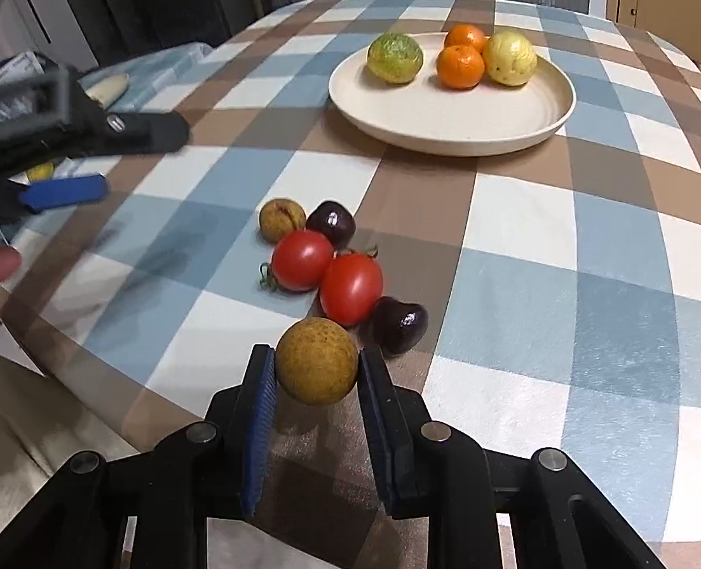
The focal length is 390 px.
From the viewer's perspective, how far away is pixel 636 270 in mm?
184

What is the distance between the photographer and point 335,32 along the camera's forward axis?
18.02 inches

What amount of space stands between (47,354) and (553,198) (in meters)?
0.359

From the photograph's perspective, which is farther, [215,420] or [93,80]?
[93,80]

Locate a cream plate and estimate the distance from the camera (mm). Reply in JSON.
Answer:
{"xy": [453, 121], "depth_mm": 280}

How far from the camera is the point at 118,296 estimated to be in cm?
23.1

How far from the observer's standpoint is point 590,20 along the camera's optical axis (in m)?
0.419

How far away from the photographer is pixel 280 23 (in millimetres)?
532

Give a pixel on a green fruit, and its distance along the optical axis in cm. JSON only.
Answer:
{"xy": [394, 58], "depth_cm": 29.2}

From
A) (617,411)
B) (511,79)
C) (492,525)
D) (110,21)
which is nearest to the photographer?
(492,525)

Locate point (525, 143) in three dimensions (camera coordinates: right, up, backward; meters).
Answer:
(0.118, 0.091, -0.229)

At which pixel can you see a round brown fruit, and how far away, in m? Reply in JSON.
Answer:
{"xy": [318, 362], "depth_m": 0.118}

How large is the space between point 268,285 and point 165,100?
370 mm

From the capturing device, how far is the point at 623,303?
0.175 m

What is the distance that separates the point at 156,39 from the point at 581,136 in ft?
8.998

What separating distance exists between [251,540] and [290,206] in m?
0.574

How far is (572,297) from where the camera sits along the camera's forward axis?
18.3 centimetres

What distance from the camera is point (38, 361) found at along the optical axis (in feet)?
0.695

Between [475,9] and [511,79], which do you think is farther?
[475,9]

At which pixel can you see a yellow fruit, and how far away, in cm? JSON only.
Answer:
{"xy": [510, 58], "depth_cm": 27.1}

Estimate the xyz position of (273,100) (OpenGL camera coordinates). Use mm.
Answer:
(-75, 185, -355)

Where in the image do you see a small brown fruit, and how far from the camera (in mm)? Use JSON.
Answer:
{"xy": [281, 218], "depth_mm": 219}
